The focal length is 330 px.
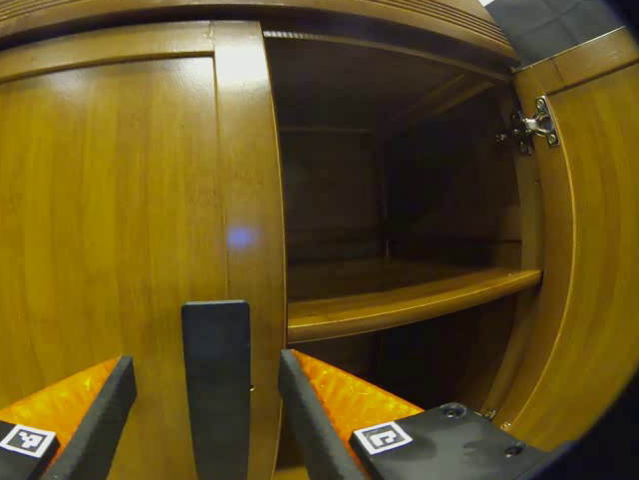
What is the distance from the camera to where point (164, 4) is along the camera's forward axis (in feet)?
0.44

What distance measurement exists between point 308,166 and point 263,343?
0.41 metres

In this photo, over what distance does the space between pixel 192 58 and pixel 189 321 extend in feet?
0.55

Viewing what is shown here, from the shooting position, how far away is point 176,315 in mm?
154

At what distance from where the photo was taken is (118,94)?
13.5 centimetres

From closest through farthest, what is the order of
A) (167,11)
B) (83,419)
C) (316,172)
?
(83,419) → (167,11) → (316,172)

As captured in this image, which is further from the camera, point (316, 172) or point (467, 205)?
point (316, 172)

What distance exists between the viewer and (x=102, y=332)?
0.458ft

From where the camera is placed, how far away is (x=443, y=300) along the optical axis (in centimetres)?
22.5

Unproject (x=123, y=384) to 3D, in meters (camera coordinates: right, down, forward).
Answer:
(-0.079, 0.077, 0.109)

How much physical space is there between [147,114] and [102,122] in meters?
0.03

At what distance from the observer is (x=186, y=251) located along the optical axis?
0.508ft

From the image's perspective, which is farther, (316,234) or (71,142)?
(316,234)

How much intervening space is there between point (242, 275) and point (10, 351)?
16.0cm

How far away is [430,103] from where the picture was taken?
359mm

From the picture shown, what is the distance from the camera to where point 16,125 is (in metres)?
0.11

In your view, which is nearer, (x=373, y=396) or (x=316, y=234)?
(x=373, y=396)

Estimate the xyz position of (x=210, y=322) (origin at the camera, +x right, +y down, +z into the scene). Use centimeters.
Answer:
(-4.4, 4.1, 12.6)

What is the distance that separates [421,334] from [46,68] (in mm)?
593

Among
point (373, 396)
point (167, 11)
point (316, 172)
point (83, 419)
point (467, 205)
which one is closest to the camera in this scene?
point (83, 419)

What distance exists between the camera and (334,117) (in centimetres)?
45.1

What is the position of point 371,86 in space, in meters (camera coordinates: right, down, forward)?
(0.069, -0.178, 0.305)

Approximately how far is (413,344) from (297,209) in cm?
33.4
